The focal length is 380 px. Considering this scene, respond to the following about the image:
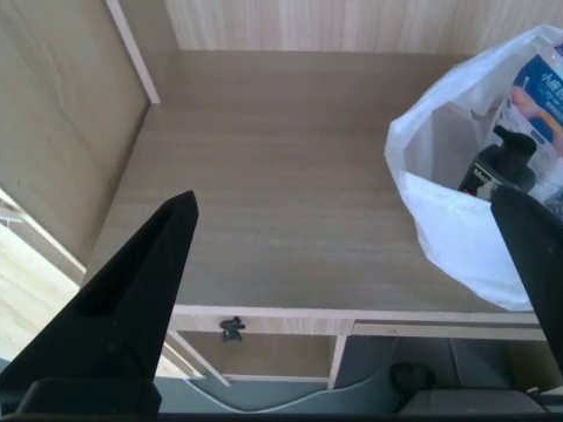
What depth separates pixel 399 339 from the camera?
1069 mm

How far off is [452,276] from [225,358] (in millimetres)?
696

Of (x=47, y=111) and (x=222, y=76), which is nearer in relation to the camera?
(x=47, y=111)

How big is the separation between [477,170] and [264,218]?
0.249 metres

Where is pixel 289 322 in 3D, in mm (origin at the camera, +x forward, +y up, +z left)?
(502, -145, -9)

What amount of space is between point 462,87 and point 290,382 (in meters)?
0.855

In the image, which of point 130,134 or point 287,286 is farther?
point 130,134

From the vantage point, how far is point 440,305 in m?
0.408

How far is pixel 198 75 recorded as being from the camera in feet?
2.142

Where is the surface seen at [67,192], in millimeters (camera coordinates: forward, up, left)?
(458, 20, 244)

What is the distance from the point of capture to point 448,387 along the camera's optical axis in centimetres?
99.5

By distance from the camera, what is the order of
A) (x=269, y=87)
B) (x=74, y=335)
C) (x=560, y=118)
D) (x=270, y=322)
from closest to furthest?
(x=74, y=335) → (x=560, y=118) → (x=270, y=322) → (x=269, y=87)

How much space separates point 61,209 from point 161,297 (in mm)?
409

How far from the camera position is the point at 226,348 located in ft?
3.129

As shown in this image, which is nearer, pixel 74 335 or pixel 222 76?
pixel 74 335

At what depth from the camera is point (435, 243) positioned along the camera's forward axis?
37.4 centimetres

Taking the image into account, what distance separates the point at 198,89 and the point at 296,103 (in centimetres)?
15.8

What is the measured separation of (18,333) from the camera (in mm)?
752

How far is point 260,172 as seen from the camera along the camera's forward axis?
52.7 centimetres

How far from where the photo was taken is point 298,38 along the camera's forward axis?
25.84 inches

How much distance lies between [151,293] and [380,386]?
1049 millimetres

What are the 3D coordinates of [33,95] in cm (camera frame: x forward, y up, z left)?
(39.9, 11.4, 24.4)

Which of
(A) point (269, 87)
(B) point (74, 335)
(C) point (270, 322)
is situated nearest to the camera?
(B) point (74, 335)
